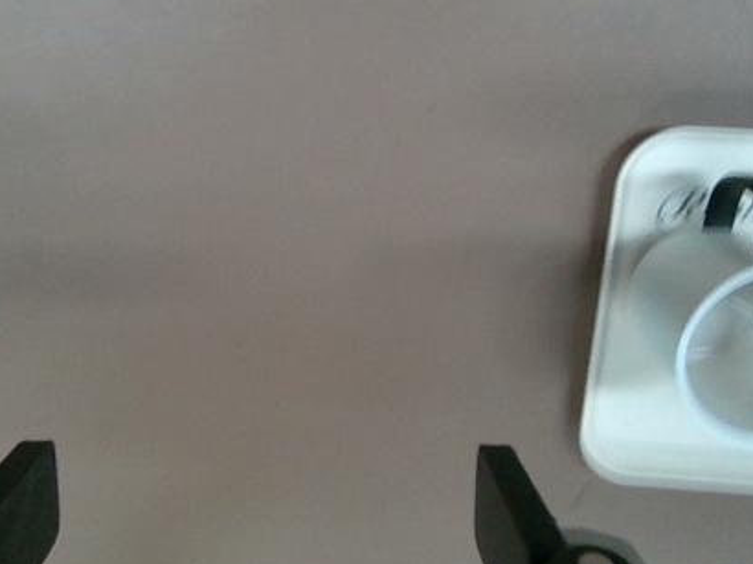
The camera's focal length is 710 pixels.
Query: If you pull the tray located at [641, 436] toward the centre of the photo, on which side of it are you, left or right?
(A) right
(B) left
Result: B
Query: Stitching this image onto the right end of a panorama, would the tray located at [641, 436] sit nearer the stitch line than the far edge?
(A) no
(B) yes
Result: A
